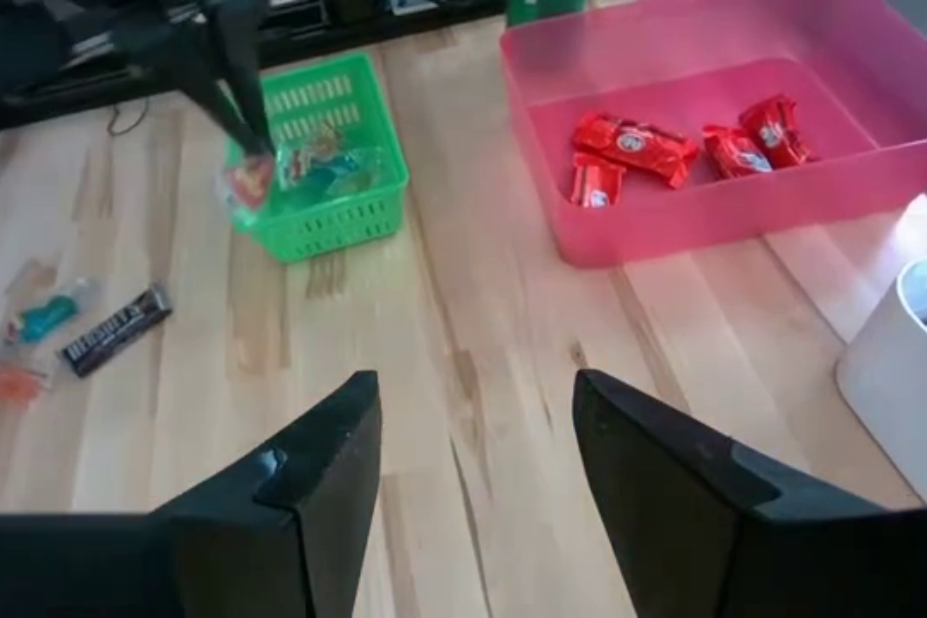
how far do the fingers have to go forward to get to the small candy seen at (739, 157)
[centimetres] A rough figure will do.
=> 29 cm
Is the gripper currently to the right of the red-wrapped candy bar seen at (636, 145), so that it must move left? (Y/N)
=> N
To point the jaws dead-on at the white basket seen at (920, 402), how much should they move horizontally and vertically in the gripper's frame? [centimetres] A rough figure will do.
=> Right: 20 cm, down: 7 cm
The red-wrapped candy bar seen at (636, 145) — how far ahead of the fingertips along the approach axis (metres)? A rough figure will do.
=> 0.31 m
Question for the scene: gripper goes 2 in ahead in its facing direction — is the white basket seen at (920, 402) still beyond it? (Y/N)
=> Y
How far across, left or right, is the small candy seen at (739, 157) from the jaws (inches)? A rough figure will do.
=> Right: 7 in
